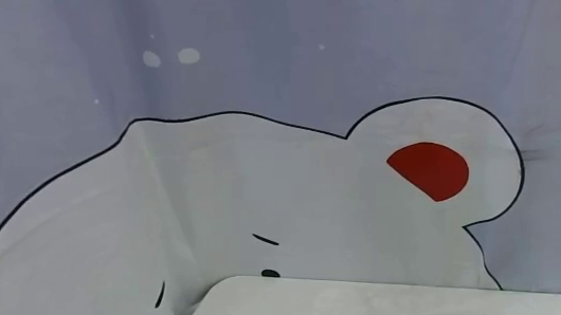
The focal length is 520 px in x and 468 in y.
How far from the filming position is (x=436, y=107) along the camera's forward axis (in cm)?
60.5

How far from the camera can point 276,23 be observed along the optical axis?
626 millimetres

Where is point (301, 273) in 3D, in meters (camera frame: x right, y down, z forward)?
(0.034, 0.209, 0.846)

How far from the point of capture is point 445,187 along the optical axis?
658mm

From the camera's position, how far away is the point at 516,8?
1.667 ft

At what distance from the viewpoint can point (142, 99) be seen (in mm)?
724

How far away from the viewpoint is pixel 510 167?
0.59 m

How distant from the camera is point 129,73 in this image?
27.87 inches

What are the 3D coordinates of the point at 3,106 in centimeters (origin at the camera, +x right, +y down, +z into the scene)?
(-25.8, -5.0, 60.3)

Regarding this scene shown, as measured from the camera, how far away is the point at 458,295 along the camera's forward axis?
2.443 feet

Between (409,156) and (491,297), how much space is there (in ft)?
0.95

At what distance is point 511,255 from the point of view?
68.2 cm

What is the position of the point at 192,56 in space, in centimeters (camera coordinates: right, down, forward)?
(-9.6, -12.8, 67.7)
